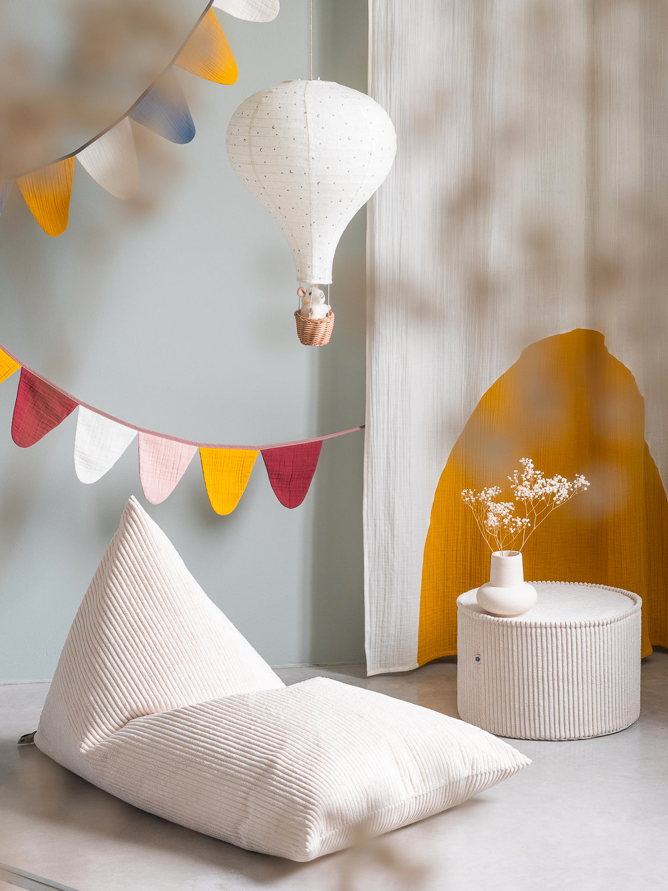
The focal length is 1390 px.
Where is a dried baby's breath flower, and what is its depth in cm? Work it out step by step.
Pixel: (530, 499)
Endpoints: (478, 527), (581, 474)
Span in the image = √((581 − 478)² + (527 − 474)²) = 116 px
True span ≈ 30.4 cm
Depth = focal length × true span ÷ span in the image = 1390 × 30.4 ÷ 116 = 364.3 cm
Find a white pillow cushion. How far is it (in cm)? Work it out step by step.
Pixel: (238, 719)
Endpoints: (67, 648), (445, 808)
Span in the image = √((445 − 67)² + (808 − 648)²) = 410 px
True span ≈ 84.6 cm
Depth = focal length × true span ÷ span in the image = 1390 × 84.6 ÷ 410 = 286.8 cm
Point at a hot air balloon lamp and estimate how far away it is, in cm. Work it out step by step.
Pixel: (312, 174)
Endpoints: (309, 81), (317, 343)
Span in the image = √((317 − 309)² + (343 − 81)²) = 262 px
True span ≈ 50.8 cm
Depth = focal length × true span ÷ span in the image = 1390 × 50.8 ÷ 262 = 269.5 cm
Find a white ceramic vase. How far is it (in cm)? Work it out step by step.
Pixel: (506, 586)
Endpoints: (506, 550), (507, 615)
Span in the image = √((507 − 506)² + (615 − 550)²) = 65 px
True span ≈ 15.3 cm
Depth = focal length × true span ÷ span in the image = 1390 × 15.3 ÷ 65 = 327.2 cm
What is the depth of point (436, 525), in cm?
379.1
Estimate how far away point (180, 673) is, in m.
3.04
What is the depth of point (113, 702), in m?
2.97
